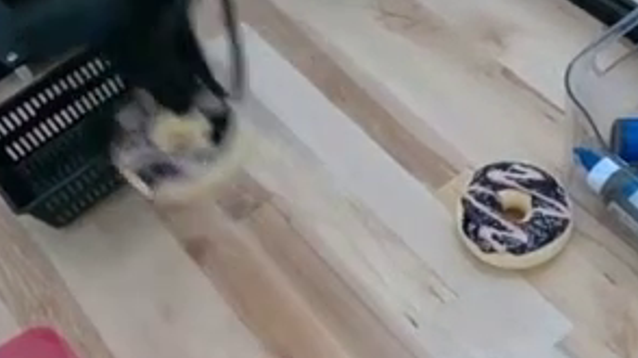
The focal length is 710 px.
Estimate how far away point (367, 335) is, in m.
0.503
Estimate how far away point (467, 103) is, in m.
0.590
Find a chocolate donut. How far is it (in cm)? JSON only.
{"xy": [515, 202], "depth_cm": 51.8}
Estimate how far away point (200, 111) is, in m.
0.435
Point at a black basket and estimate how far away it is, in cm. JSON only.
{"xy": [37, 139], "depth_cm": 59.9}
